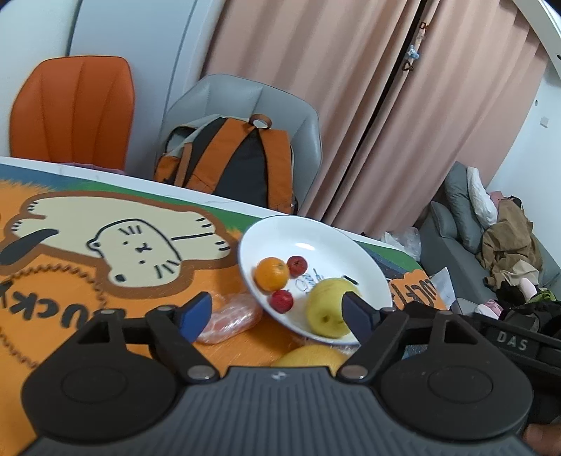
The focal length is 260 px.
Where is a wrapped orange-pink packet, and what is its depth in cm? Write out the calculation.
Position in the image: (230, 317)
Endpoints: (217, 310), (238, 333)
Apparent size = √((238 − 217)² + (333 − 310)²) = 31 px
Physical size ≈ 3.0 cm
Depth = focal length × physical size / apparent size = 260 × 3.0 / 31 = 25.2 cm
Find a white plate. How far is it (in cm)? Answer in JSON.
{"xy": [333, 242], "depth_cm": 38.5}
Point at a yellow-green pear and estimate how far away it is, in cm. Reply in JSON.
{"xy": [328, 312], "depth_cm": 23.9}
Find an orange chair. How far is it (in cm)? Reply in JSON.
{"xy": [74, 109], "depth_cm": 61.4}
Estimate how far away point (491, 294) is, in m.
1.241
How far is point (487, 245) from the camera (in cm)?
149.1
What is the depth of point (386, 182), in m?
1.647
